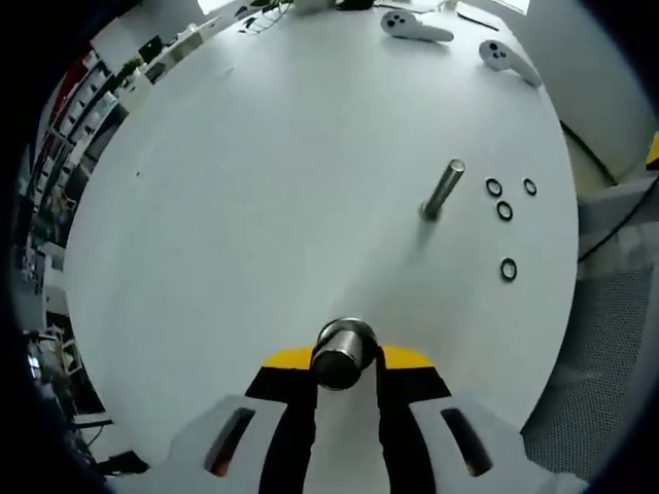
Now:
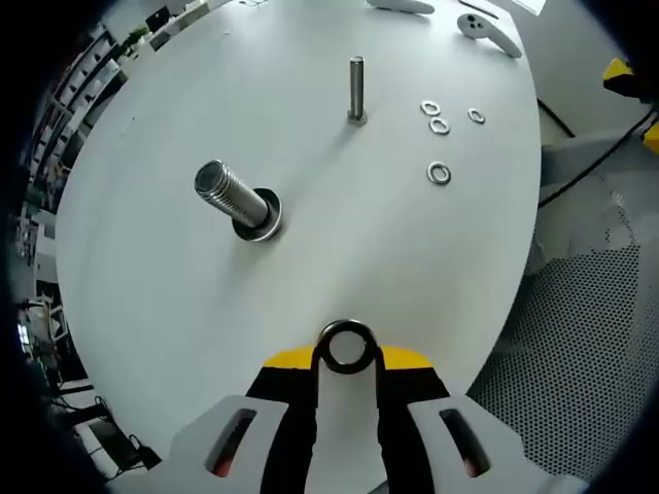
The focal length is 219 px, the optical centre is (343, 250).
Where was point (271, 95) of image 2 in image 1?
[319, 168]
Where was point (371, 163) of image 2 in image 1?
[452, 268]
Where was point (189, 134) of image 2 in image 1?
[220, 214]
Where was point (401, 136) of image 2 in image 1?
[474, 229]
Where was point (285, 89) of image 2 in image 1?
[336, 160]
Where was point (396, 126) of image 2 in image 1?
[469, 216]
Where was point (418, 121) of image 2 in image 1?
[485, 205]
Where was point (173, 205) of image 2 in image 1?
[223, 311]
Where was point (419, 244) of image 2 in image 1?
[492, 341]
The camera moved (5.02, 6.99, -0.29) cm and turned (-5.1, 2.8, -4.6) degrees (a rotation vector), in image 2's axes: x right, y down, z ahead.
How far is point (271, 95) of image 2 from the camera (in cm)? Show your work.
Same point in image 1: (319, 168)
Lens distortion: too large to triangulate
Depth ≈ 16.9 cm
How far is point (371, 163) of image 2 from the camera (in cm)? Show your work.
Same point in image 1: (452, 268)
Lens distortion: too large to triangulate
Depth ≈ 15.1 cm
